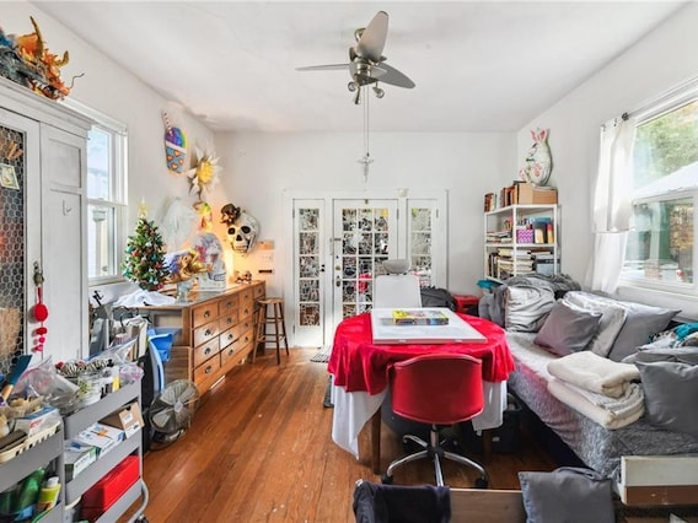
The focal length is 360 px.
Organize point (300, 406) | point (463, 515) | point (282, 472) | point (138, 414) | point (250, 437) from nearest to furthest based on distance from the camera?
point (463, 515)
point (138, 414)
point (282, 472)
point (250, 437)
point (300, 406)

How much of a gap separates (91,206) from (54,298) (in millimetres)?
1481

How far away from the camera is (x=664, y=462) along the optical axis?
1.48 metres

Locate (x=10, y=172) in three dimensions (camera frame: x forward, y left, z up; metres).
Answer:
(1.37, 1.24, 0.33)

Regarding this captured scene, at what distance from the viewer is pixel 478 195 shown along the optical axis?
4.53 m

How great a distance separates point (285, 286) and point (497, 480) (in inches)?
128

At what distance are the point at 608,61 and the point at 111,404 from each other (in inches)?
154

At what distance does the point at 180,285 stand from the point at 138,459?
61.4 inches

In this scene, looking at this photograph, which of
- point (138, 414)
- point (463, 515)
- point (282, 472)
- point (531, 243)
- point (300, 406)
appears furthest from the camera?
point (531, 243)

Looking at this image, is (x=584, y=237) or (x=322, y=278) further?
(x=322, y=278)

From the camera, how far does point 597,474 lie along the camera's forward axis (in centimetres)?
154

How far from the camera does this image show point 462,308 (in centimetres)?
409

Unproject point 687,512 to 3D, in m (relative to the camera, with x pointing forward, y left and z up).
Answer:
(1.54, -1.52, -1.13)

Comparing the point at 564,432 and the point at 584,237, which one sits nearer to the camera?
the point at 564,432

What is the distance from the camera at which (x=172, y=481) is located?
207 centimetres

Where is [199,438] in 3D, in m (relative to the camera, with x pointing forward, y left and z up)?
(2.53, 1.03, -1.23)

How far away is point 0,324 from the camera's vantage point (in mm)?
1390

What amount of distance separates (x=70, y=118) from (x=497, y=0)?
2287 millimetres

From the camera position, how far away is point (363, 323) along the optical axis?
2.58 metres

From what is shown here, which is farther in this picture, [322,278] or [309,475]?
[322,278]

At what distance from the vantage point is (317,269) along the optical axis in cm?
463

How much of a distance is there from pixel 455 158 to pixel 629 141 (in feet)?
7.11

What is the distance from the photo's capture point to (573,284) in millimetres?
3222
